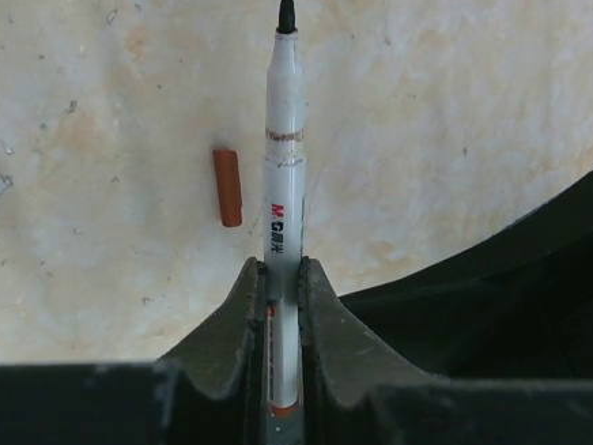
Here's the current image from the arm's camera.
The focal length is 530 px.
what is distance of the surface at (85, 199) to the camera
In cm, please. 23.7 centimetres
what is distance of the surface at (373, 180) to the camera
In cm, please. 35.0 centimetres
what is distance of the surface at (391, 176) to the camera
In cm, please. 35.9 centimetres
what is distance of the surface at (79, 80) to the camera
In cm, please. 22.3 centimetres
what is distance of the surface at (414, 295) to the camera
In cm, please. 18.1 centimetres
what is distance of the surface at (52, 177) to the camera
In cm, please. 22.6 centimetres
